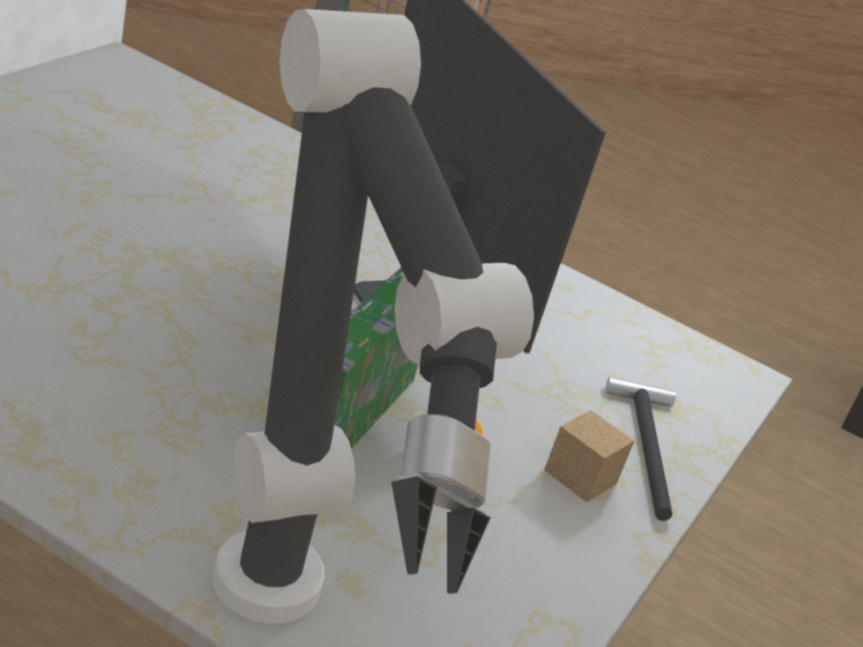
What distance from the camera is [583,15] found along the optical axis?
5169 millimetres

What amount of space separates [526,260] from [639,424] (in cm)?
35.7

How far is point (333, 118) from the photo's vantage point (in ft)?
4.268

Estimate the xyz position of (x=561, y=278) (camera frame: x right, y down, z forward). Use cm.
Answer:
(23.6, -8.3, 240.8)

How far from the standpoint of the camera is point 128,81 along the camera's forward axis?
2.648 meters

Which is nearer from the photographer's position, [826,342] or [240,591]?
[240,591]

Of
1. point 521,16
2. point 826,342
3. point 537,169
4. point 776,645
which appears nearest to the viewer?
point 537,169

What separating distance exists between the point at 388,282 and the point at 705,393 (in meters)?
0.638

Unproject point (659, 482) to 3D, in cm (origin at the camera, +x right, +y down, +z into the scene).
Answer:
(33.1, 23.0, 192.2)

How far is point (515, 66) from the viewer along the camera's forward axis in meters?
1.871

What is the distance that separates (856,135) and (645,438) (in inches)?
156.48

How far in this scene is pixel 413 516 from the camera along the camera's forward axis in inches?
47.80

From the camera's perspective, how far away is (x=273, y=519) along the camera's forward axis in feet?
4.880

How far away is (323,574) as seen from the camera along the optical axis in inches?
62.62

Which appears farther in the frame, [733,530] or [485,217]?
[733,530]

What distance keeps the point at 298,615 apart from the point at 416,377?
0.561 meters

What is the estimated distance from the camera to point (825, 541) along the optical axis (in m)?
3.177
